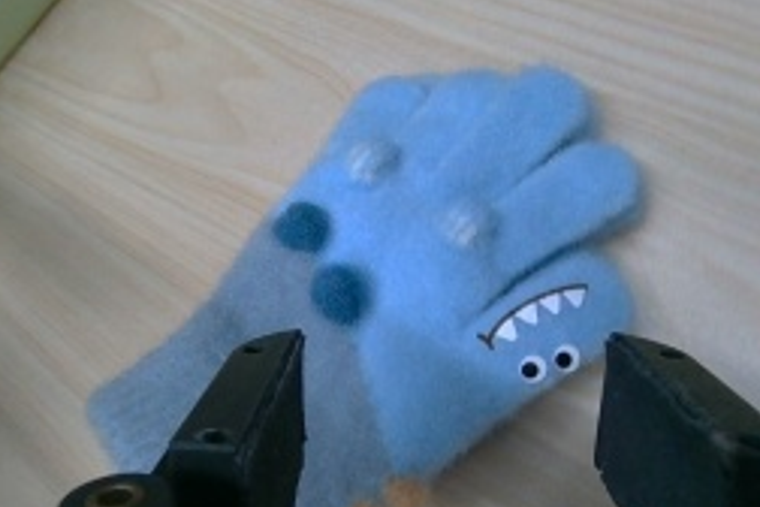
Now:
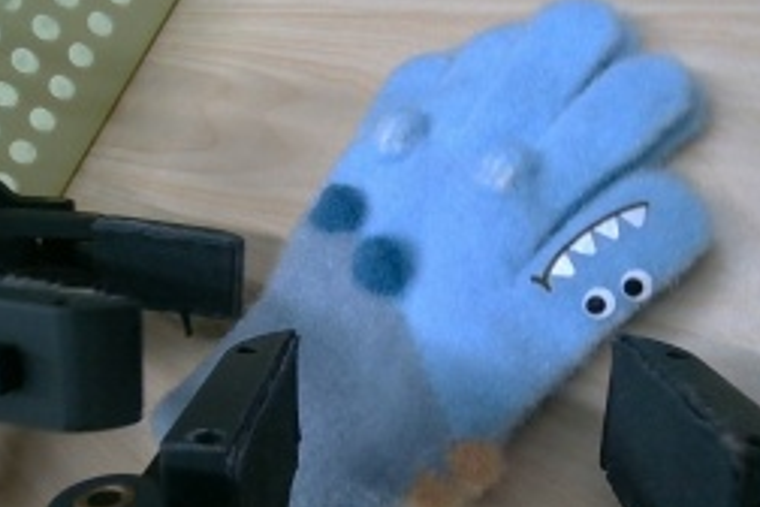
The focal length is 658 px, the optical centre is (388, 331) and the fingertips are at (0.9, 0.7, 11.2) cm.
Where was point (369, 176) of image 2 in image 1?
[337, 200]
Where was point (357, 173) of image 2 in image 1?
[325, 193]
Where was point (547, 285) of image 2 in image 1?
[491, 344]
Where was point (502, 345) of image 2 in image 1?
[445, 393]
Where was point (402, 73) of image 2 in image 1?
[375, 92]
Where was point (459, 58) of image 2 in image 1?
[435, 95]
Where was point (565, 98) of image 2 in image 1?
[529, 166]
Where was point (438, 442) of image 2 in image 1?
[378, 475]
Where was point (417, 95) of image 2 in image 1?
[390, 121]
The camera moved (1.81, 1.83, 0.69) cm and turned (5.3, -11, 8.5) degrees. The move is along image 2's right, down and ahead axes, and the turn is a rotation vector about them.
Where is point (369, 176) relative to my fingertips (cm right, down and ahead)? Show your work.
Same point in image 1: (337, 200)
Lens distortion: small
Corrected for the turn = (337, 200) rotated by (-5.3, 11, -8.5) degrees = (449, 262)
Shift in y = 262 - 176 = 86 px
Pixels from centre = 262 - 331 = -69 px
Depth = (focal length × move down - pixels from centre × move ahead) / shift = (658 × 1.83 - (-69) × 0.69) / 86 = (1204.14 - (-47.61)) / 86 = 1251.75 / 86 = 14.6 cm
Right of the camera = (x - centre x) × depth / focal length = (369 - 388) × 14.6 / 658 = -0.4 cm
Down from the camera = (y - centre y) × depth / focal length = (176 - 331) × 14.6 / 658 = -3.4 cm
From the fingertips = (right, down, depth) - fingertips = (-0.4, -3.4, 14.6) - (0.9, 0.7, 11.2) = (-1.3, -4.1, 3.4) cm
Between the fingers? no
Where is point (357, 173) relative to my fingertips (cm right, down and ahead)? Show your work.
Same point in image 1: (325, 193)
Lens distortion: small
Corrected for the turn = (325, 193) rotated by (-5.3, 11, -8.5) degrees = (436, 257)
Shift in y = 257 - 173 = 84 px
Pixels from centre = 257 - 331 = -74 px
Depth = (focal length × move down - pixels from centre × move ahead) / shift = (658 × 1.83 - (-74) × 0.69) / 84 = (1204.14 - (-51.06)) / 84 = 1255.2 / 84 = 14.9 cm
Right of the camera = (x - centre x) × depth / focal length = (357 - 388) × 14.9 / 658 = -0.7 cm
Down from the camera = (y - centre y) × depth / focal length = (173 - 331) × 14.9 / 658 = -3.6 cm
From the fingertips = (right, down, depth) - fingertips = (-0.7, -3.6, 14.9) - (0.9, 0.7, 11.2) = (-1.6, -4.3, 3.7) cm
Between the fingers? no
